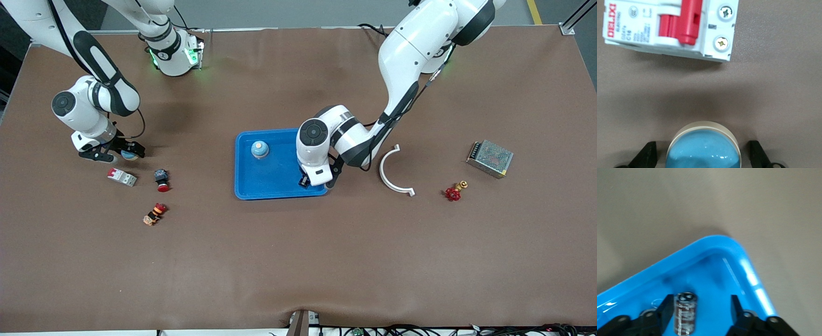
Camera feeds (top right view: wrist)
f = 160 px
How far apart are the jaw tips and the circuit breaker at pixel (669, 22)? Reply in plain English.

13.0 centimeters in a straight line.

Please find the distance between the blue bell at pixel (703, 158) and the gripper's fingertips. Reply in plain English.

Around 5.4 centimeters to the blue bell at pixel (703, 158).

